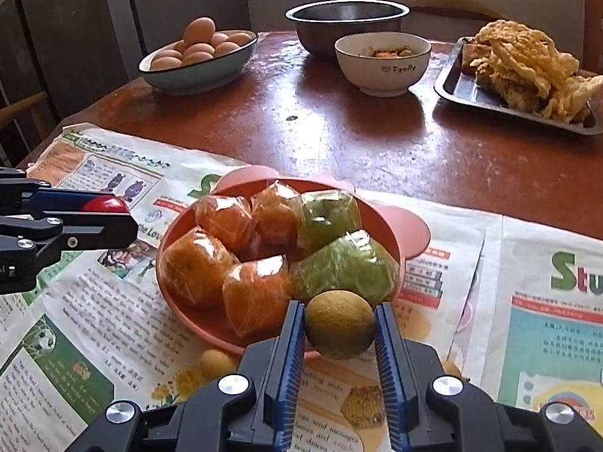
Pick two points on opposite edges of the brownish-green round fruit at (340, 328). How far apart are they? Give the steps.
Real size ~ 2.2 cm
Endpoints: (340, 291), (340, 359)
Apparent size = 359 - 291 = 68 px
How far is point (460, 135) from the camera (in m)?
0.355
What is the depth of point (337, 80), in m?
0.467
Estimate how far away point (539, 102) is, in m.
0.372
